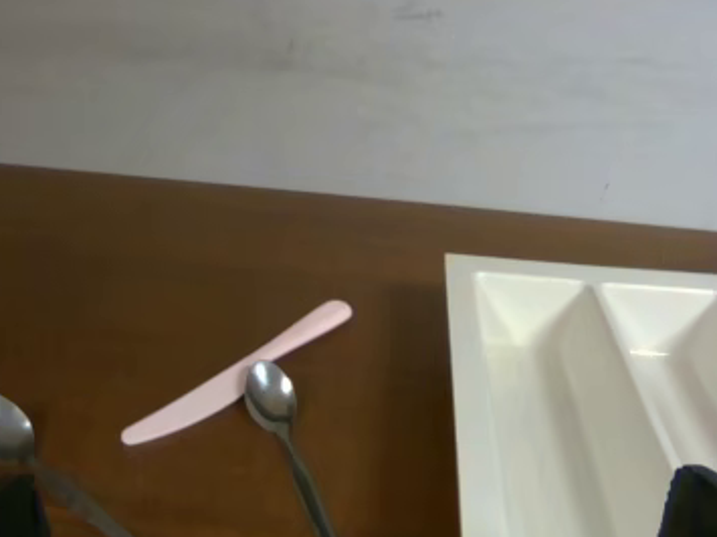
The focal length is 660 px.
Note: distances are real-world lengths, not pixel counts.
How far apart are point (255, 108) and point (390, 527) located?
1.376 ft

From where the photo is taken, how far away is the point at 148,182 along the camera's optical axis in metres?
0.639

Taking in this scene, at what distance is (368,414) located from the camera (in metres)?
0.362

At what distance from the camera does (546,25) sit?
539mm

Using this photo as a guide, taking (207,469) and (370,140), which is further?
(370,140)

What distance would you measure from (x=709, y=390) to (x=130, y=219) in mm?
458

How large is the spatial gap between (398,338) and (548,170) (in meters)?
0.257

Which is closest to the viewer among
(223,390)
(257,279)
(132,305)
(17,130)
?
(223,390)

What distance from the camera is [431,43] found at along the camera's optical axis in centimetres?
55.8

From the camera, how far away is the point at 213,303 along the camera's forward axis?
0.455 m

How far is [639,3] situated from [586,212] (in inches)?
7.16

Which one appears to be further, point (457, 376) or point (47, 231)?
point (47, 231)

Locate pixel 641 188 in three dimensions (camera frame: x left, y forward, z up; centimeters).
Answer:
(-25.4, 58.8, 7.2)

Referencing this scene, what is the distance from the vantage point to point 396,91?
1.903ft

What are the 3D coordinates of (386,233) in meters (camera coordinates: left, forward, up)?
(-0.024, 0.562, 0.030)

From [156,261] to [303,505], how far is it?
26.3 centimetres

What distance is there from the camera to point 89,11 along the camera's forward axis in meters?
0.586

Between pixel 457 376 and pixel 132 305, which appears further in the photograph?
pixel 132 305

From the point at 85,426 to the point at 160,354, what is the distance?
6.9 centimetres

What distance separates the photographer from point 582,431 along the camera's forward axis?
35.8 cm

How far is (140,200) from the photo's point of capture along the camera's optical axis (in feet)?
1.969

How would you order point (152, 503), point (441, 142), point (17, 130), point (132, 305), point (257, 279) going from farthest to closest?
1. point (17, 130)
2. point (441, 142)
3. point (257, 279)
4. point (132, 305)
5. point (152, 503)

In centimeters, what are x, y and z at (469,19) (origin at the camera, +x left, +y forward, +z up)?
(-9.2, 54.5, 20.7)
